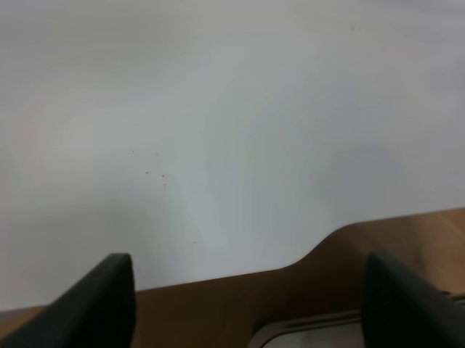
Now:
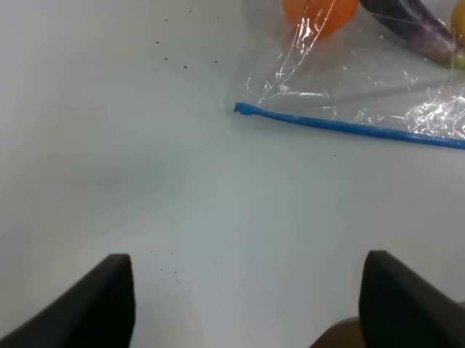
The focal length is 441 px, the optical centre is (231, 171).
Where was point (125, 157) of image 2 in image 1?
[88, 28]
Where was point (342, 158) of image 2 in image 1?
[368, 25]
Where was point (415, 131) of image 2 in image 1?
out of view
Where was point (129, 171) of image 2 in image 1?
[95, 47]
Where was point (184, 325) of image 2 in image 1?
[176, 234]
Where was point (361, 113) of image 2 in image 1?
out of view
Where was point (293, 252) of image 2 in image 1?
[300, 149]
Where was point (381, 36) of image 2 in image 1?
out of view
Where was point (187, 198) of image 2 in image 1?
[172, 82]
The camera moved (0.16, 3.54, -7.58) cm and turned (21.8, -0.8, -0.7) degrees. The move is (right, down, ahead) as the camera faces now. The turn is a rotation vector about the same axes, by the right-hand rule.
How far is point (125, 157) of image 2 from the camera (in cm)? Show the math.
Same point in image 1: (88, 28)
Lens distortion: small
With the camera's turn undone = (88, 28) rotated by (-21.8, 0.8, 0.7) degrees = (102, 199)
Parallax in y = 199 - 157 = 42 px
Pixels from centre = 199 - 171 = 28 px
Depth = (focal length * move down - pixels from centre * move ahead) / parallax = (441 * 3.54 - 28 * (-7.58)) / 42 = (1561.14 - (-212.24)) / 42 = 1773.38 / 42 = 42.2 cm
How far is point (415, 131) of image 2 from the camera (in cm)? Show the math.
Same point in image 1: out of view, so can't triangulate
Depth ~ 42.7 cm
